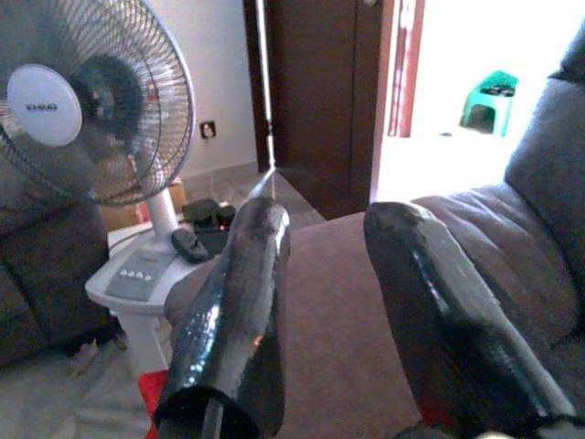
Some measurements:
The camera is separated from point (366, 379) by 36.5 cm.
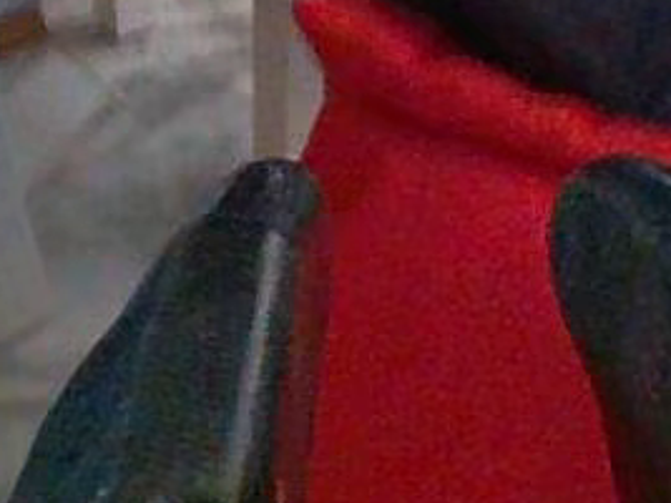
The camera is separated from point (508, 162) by 27.6 cm.
